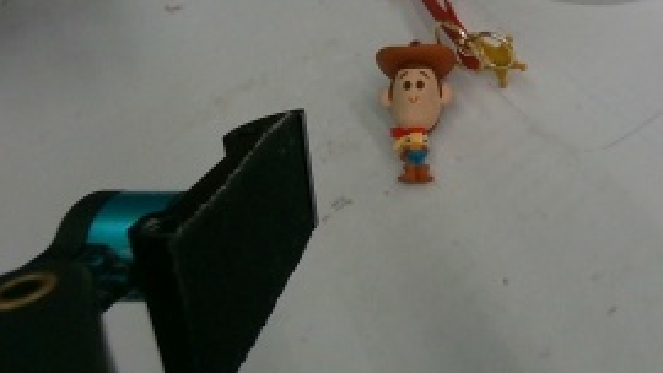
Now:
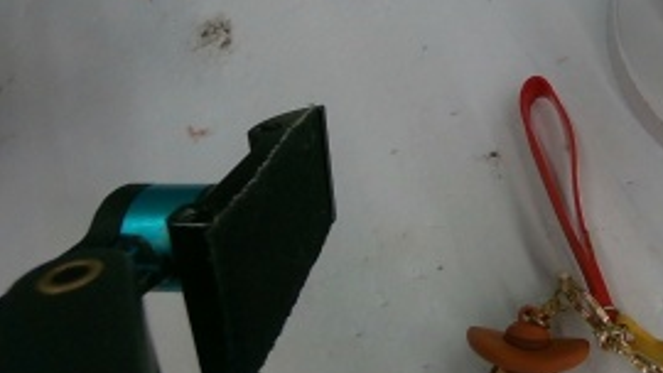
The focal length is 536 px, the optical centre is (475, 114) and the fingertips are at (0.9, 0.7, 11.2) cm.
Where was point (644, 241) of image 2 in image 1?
[493, 26]
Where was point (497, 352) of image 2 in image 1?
[395, 56]
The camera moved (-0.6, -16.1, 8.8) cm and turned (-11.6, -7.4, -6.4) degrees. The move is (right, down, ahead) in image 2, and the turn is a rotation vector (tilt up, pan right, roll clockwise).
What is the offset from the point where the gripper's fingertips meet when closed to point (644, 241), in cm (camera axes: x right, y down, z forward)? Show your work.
In image 1: (493, 26)
Lens distortion: small
With the camera's turn undone = (493, 26) rotated by (11.6, 7.4, 6.4) degrees = (583, -86)
Shift in y = -86 - 241 = -327 px
Pixels from centre = -86 - 114 = -200 px
Depth = (focal length * move down - pixels from centre * move ahead) / shift = (536 * (-16.1) - (-200) * 8.8) / (-327) = (-8629.6 - (-1760)) / (-327) = -6869.6 / (-327) = 21.0 cm
Right of the camera = (x - centre x) * depth / focal length = (644 - 475) * 21.0 / 536 = 6.6 cm
Down from the camera = (y - centre y) * depth / focal length = (241 - 114) * 21.0 / 536 = 5.0 cm
From the fingertips = (right, down, depth) - fingertips = (6.6, 5.0, 21.0) - (0.9, 0.7, 11.2) = (5.7, 4.3, 9.8) cm
Is that point where the fingertips would close? no
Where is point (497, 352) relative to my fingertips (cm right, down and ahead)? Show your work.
In image 1: (395, 56)
Lens distortion: small
With the camera's turn undone = (395, 56) rotated by (11.6, 7.4, 6.4) degrees = (476, -62)
Shift in y = -62 - 352 = -414 px
Pixels from centre = -62 - 114 = -176 px
Depth = (focal length * move down - pixels from centre * move ahead) / shift = (536 * (-16.1) - (-176) * 8.8) / (-414) = (-8629.6 - (-1548.8)) / (-414) = -7080.8 / (-414) = 17.1 cm
Right of the camera = (x - centre x) * depth / focal length = (497 - 475) * 17.1 / 536 = 0.7 cm
Down from the camera = (y - centre y) * depth / focal length = (352 - 114) * 17.1 / 536 = 7.6 cm
From the fingertips = (right, down, depth) - fingertips = (0.7, 7.6, 17.1) - (0.9, 0.7, 11.2) = (-0.2, 6.9, 5.9) cm
Is that point where the fingertips would close? no
